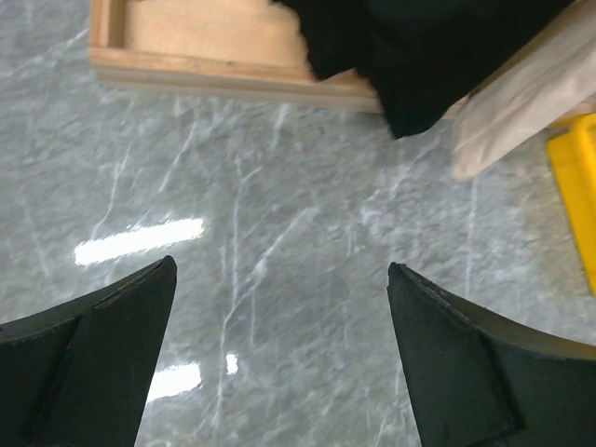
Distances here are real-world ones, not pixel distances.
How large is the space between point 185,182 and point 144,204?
0.046 m

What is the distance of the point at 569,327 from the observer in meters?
0.475

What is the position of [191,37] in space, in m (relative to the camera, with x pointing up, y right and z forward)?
(0.204, -0.114, 0.391)

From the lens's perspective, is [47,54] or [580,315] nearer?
[47,54]

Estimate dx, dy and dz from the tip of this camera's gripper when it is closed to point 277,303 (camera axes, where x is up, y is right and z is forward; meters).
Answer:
(-0.065, -0.015, 0.242)

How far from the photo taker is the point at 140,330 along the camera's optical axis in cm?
11.5

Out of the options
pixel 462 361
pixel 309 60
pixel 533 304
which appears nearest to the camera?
pixel 462 361

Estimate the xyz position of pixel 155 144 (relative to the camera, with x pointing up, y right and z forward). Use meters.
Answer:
(0.084, -0.147, 0.376)

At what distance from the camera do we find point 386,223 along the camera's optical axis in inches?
16.84

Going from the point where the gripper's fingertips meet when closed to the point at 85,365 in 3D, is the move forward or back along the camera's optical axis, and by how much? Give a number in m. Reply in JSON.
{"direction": "back", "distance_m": 0.063}

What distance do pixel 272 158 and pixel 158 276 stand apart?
11.39 inches

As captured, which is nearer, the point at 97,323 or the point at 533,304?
the point at 97,323

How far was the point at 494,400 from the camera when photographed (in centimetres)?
6.9

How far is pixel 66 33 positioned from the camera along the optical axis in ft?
1.199

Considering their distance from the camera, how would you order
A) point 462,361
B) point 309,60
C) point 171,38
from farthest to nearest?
point 171,38
point 309,60
point 462,361

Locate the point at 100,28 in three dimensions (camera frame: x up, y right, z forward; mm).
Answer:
(177, -176, 323)

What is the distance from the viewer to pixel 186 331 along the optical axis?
368 mm

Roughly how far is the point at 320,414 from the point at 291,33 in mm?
429

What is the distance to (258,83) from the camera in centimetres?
36.3

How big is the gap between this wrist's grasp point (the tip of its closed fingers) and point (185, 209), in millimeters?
256

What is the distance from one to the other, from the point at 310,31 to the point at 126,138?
21.0cm

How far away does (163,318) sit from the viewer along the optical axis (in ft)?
0.445

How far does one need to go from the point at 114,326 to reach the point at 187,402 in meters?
0.310

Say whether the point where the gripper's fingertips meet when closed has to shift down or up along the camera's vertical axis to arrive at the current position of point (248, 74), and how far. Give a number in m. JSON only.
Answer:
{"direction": "up", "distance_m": 0.164}

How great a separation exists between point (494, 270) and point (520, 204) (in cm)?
9.6

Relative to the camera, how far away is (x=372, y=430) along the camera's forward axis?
1.324 feet
